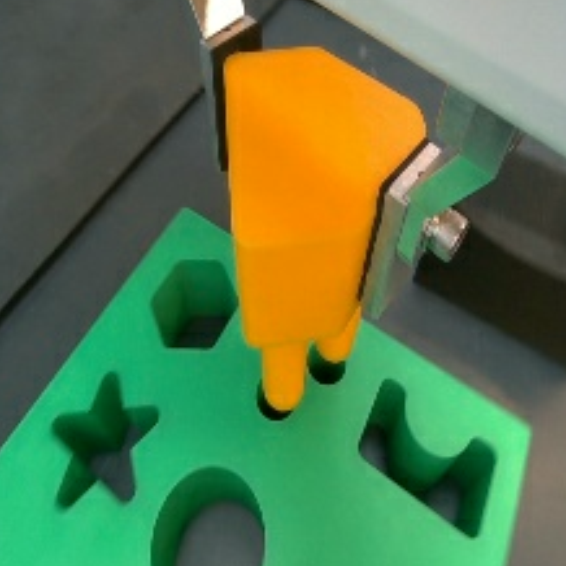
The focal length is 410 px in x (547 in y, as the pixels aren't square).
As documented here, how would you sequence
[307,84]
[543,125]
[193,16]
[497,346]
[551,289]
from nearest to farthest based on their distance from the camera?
[543,125], [307,84], [551,289], [497,346], [193,16]

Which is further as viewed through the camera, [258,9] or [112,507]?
[258,9]

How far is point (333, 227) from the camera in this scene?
0.374 ft

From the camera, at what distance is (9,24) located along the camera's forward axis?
290 millimetres

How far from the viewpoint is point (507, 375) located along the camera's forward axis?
0.274 meters

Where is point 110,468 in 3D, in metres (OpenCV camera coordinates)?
(-0.104, 0.084, 0.241)

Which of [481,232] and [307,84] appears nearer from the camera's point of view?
[307,84]

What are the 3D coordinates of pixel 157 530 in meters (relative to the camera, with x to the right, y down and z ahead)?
(-0.059, 0.088, 0.188)

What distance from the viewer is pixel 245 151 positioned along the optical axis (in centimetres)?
12.5

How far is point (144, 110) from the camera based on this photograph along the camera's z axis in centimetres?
37.2

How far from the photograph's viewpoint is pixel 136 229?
332 millimetres

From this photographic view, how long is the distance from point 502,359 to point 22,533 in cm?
29.2

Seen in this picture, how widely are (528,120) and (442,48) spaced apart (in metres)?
0.016

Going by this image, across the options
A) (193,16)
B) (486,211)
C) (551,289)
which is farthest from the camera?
(193,16)

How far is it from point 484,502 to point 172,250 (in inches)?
7.95

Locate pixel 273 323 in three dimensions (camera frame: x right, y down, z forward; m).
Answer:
(-0.003, 0.010, 0.136)

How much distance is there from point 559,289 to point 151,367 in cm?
24.1

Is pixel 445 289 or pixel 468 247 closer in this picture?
pixel 468 247

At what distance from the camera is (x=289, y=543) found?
18.2 centimetres

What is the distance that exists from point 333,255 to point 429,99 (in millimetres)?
344

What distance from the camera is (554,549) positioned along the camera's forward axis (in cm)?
22.6

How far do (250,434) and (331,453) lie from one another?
1.61 inches

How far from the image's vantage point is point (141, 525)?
0.185 metres
